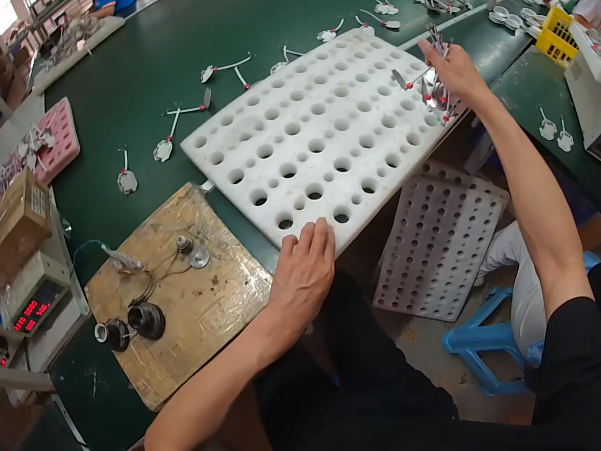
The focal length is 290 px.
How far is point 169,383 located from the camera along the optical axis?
1.310ft

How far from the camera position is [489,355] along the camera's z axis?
4.142 feet

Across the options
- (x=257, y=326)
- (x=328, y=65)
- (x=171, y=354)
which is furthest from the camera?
(x=328, y=65)

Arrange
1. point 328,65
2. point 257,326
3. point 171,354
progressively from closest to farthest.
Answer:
1. point 257,326
2. point 171,354
3. point 328,65

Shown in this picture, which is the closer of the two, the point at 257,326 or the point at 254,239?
the point at 257,326

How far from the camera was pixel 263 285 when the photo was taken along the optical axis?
0.447 metres

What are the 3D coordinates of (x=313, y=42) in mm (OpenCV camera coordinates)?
(21, -524, 721)

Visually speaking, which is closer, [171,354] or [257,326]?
[257,326]

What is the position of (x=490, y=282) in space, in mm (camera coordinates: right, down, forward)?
(877, 279, 1135)

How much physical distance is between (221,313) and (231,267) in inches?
3.00

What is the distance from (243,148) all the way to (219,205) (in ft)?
0.375

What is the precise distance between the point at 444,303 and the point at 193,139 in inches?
41.68

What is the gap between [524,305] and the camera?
0.554 m

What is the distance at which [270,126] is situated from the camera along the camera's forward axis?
541mm

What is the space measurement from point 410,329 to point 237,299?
90.7 centimetres

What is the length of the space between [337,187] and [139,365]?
0.470m

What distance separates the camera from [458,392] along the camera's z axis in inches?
37.78

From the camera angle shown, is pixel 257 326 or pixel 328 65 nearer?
pixel 257 326

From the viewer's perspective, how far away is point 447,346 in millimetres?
1004

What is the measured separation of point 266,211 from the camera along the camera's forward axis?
1.556 feet

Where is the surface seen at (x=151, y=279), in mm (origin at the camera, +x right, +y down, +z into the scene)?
(-263, 96, 459)

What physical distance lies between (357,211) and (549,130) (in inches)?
22.52

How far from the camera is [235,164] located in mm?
514
